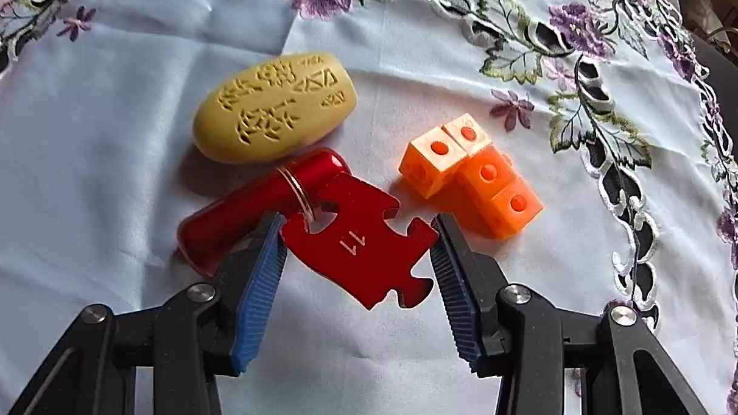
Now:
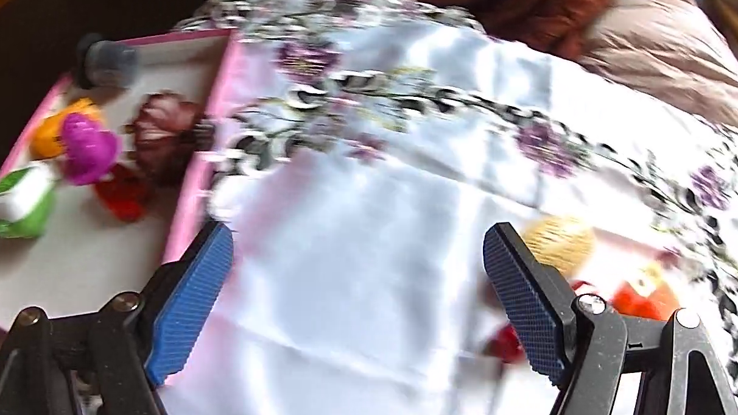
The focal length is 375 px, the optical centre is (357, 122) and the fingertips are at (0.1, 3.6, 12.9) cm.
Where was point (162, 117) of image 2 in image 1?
out of view
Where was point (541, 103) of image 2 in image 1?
out of view
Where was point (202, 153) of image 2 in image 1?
out of view
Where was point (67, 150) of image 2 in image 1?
out of view
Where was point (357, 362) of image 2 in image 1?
[40, 271]
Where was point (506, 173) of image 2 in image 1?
[241, 17]
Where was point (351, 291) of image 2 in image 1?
[37, 187]
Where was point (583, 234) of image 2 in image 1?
[320, 77]
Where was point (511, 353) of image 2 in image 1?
[209, 255]
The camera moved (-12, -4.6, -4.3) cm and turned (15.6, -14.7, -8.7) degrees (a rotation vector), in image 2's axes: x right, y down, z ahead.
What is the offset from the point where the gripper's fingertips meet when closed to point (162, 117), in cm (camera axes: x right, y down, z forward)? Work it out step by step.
In image 1: out of view, so can't triangulate
Depth by eye: about 21.5 cm
Right of the camera: about -12.4 cm
Down from the camera: about -0.3 cm
Offset = (right, down, depth) - fingertips = (-12.4, -0.3, 21.5) - (0.1, 3.6, 12.9) = (-12.5, -3.9, 8.6) cm
Would closing now pinch that exact spot? no
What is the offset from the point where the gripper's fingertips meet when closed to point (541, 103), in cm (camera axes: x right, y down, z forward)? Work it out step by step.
In image 1: out of view, so can't triangulate
Depth by eye: about 32.1 cm
Right of the camera: about 17.2 cm
Down from the camera: about -1.8 cm
Offset = (right, down, depth) - fingertips = (17.2, -1.8, 32.1) - (0.1, 3.6, 12.9) = (17.1, -5.4, 19.2) cm
Would closing now pinch that exact spot? no
